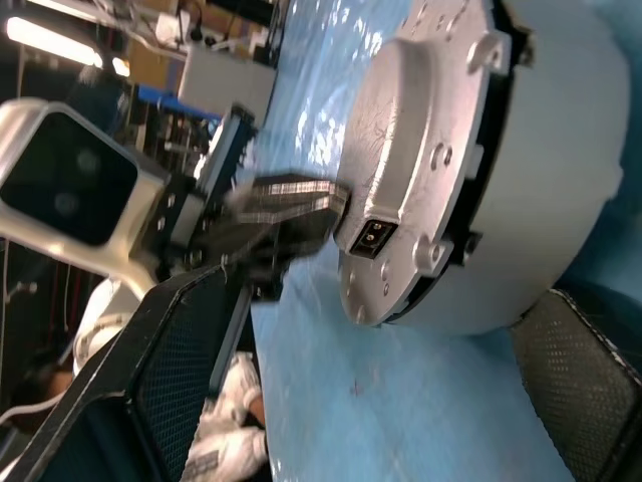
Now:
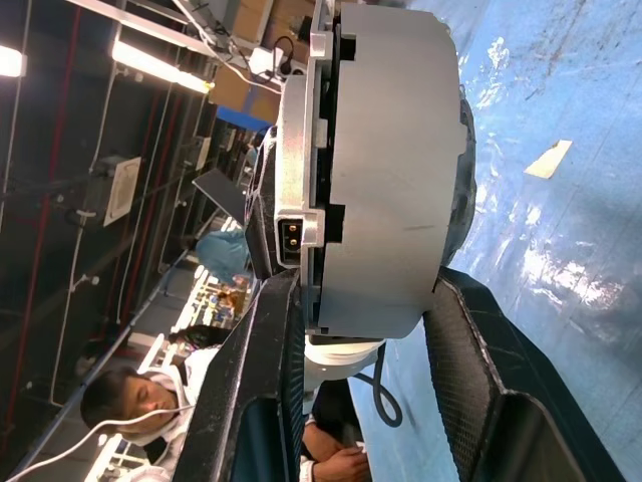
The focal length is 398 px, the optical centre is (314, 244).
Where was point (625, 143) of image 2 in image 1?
hidden
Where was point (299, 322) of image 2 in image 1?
on the gripper
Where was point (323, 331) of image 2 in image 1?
on the gripper
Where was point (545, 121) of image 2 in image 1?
[385, 21]
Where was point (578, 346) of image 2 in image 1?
hidden
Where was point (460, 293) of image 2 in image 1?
on the gripper
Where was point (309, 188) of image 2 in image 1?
moved
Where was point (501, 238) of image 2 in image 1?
hidden
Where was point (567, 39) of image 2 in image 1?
out of view
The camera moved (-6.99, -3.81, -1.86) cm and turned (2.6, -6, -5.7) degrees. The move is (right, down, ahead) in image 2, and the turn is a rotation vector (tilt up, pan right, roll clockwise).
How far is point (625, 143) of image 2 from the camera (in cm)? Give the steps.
In image 1: hidden, so can't triangulate
Estimated depth: about 18.8 cm
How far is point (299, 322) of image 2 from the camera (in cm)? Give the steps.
In image 1: it moves with the camera, so can't triangulate
Estimated depth: about 7.8 cm
